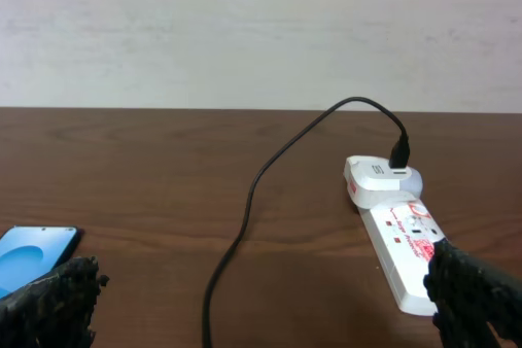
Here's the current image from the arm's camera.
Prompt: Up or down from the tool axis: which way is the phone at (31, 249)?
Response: down

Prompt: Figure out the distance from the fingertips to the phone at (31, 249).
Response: ~30.3 centimetres

